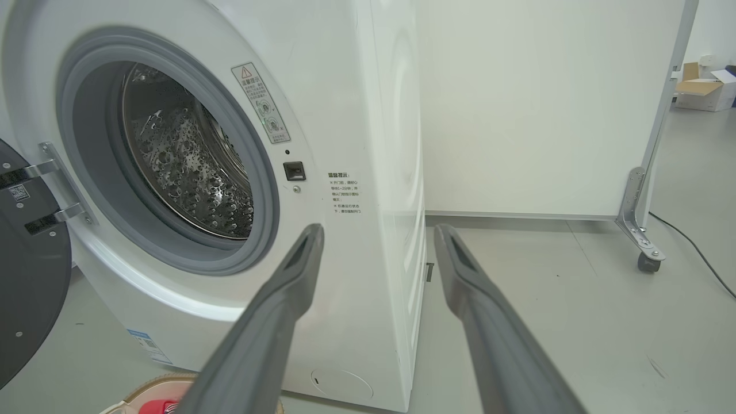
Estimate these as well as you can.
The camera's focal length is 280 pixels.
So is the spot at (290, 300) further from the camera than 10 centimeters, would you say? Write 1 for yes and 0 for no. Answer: 0
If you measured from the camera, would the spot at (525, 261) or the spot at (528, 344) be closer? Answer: That would be the spot at (528, 344).
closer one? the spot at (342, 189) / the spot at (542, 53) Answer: It's the spot at (342, 189).
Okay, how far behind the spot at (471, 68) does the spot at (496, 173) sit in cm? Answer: 12.4 centimeters behind.
